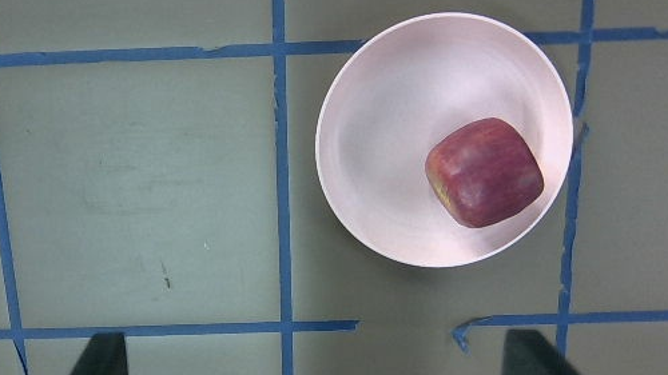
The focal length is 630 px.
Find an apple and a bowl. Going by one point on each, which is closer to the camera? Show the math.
Apple: at (485, 175), depth ≈ 42.6 cm
Bowl: at (437, 72), depth ≈ 48.0 cm
Depths: 42.6 < 48.0
Answer: apple
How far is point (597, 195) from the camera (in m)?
0.51
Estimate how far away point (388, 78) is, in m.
0.48
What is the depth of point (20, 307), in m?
0.54
